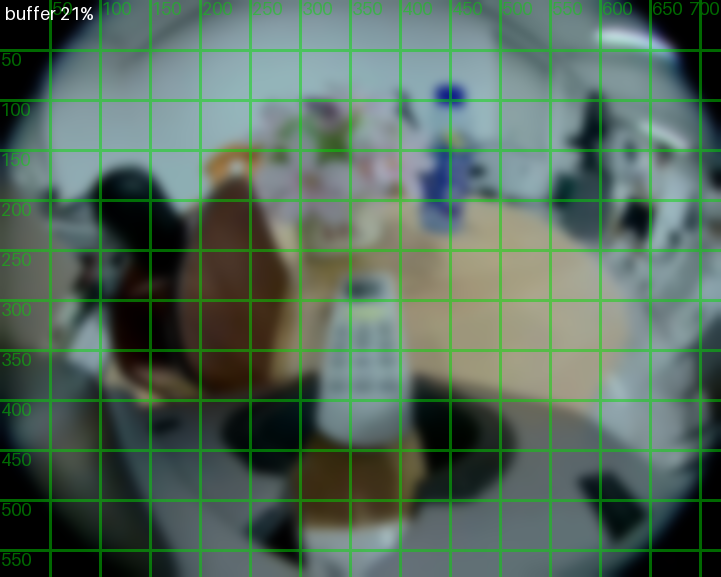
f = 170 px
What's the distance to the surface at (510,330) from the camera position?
Approximately 0.119m
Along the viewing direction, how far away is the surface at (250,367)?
Approximately 0.095m
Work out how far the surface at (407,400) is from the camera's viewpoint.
Approximately 0.079m
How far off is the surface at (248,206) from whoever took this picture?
Approximately 0.118m
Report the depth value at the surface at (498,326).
Approximately 0.124m
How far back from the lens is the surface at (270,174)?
Approximately 0.124m
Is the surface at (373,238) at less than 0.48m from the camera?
Yes
